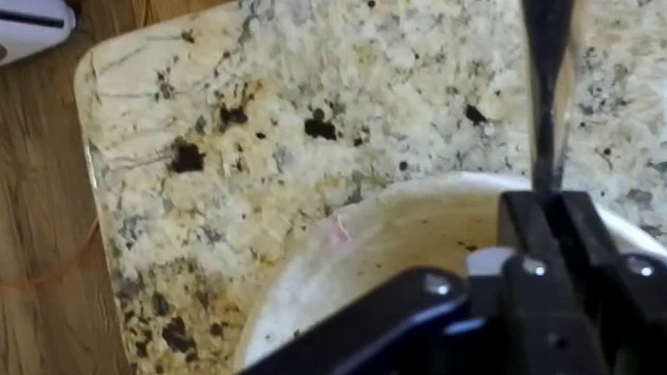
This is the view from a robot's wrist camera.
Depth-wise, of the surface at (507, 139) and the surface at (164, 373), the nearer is the surface at (507, 139).
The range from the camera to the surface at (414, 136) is 32.5 cm.
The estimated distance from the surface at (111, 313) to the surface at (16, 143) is 48.2 cm.
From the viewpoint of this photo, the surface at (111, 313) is 173.6 cm away.
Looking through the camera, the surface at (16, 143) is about 181.5 cm away.
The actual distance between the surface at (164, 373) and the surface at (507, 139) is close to 23.3 cm.
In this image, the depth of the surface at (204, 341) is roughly 38.9 cm.
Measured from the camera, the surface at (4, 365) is 191.3 cm away.
